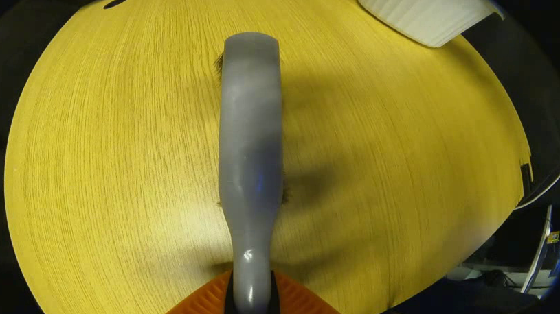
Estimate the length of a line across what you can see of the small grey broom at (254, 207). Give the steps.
True size ≈ 2.9 cm
Edges: (222, 207), (278, 207)
Size in the image = 278 - 222 = 56 px
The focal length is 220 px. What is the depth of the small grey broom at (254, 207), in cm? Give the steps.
Distance from the camera = focal length · true size / size in the image = 220 · 2.9 / 56 = 11.4 cm
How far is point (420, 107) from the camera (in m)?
0.185
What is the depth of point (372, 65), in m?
0.184
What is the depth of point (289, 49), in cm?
17.5
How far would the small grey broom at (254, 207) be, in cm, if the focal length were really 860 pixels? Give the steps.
Distance from the camera = focal length · true size / size in the image = 860 · 2.9 / 56 = 44.5 cm
